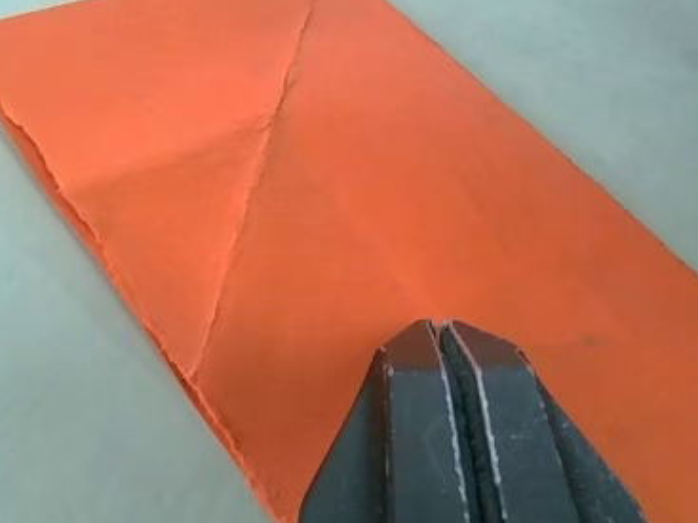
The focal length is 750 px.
Q: How far into the scene is pixel x=463, y=265, counting from the camera? (in millimeters)
A: Around 111mm.
Q: what is distance of pixel x=307, y=326 to the camera
(in millimeters)
A: Around 103mm.
Q: In this image, which is closer: pixel x=29, y=425 or pixel x=457, y=160?
A: Pixel x=29, y=425.
Q: In terms of depth, which comes first from the camera: pixel x=358, y=240 or pixel x=352, y=472?
A: Pixel x=352, y=472.
Q: What's the camera's distance to pixel x=457, y=392? (in millimeters)
A: Around 72mm.
Q: Estimate the true distance between pixel x=352, y=472 and pixel x=307, y=326. (in millimeters)
A: Around 39mm.
